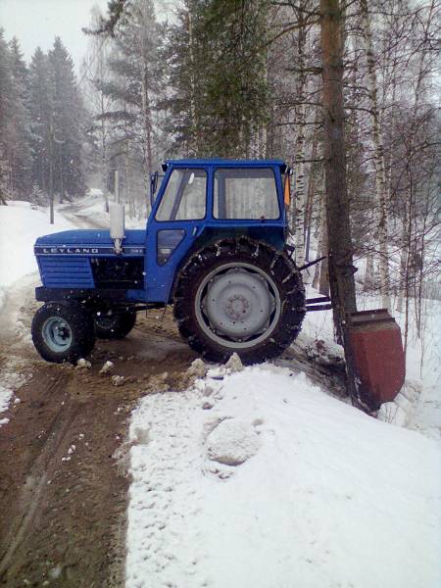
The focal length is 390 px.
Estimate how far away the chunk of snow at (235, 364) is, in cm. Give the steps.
Edge pixels: (233, 353), (241, 370)
True size ≈ 18.2 cm
Size in pixels = sqrt((241 - 233)^2 + (370 - 353)^2) = 19 px
Distance from the camera = focal length * true size / size in pixels = 390 * 18.2 / 19 = 373.6 cm
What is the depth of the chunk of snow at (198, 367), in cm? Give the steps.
Edge pixels: (186, 370), (207, 370)
True size ≈ 19.9 cm
Size in pixels = 207 - 186 = 21 px
Distance from the camera = focal length * true size / size in pixels = 390 * 19.9 / 21 = 369.6 cm
